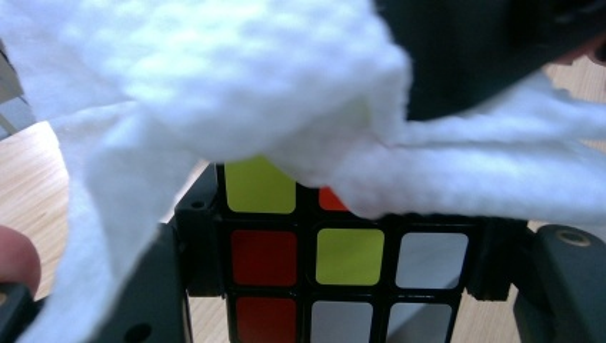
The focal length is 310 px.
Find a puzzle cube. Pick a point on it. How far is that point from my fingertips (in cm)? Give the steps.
Where the fingertips would meet: pixel (330, 189), depth: about 11.2 cm
Puzzle cube: pixel (325, 265), depth: about 7.8 cm
Ahead = object depth - fingertip depth = 7.8 - 11.2 = -3.4 cm
Right of the fingertips: about -0.5 cm
Down from the fingertips: about 1.7 cm
Distance = sqrt(ahead^2 + right^2 + down^2) = sqrt((-3.4)^2 + (-0.5)^2 + 1.7^2) = 3.8 cm
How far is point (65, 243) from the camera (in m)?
0.254
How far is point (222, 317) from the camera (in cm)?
19.7
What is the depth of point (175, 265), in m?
0.064
